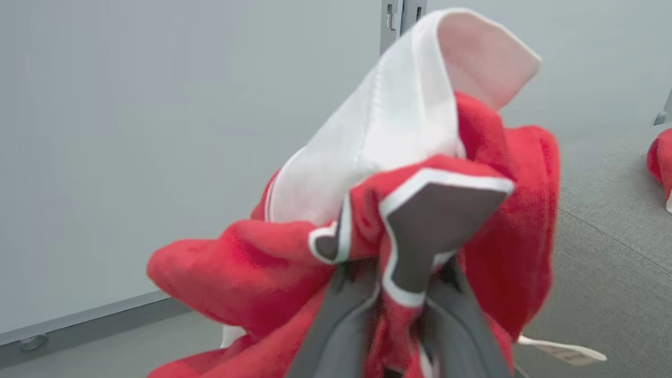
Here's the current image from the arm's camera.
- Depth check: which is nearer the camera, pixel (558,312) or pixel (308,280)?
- Pixel (308,280)
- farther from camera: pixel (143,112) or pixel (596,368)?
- Pixel (143,112)
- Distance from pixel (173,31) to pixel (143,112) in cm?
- Around 11.2 centimeters
